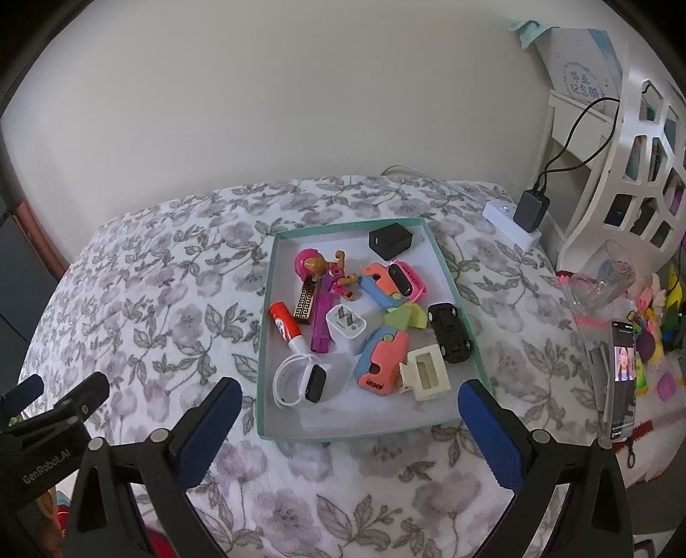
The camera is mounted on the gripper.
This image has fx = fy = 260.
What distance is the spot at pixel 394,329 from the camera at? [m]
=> 0.280
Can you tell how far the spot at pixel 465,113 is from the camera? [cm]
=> 41.8
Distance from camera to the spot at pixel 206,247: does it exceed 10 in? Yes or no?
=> yes
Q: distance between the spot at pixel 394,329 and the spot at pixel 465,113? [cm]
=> 49.9
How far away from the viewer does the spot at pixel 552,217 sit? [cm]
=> 43.1
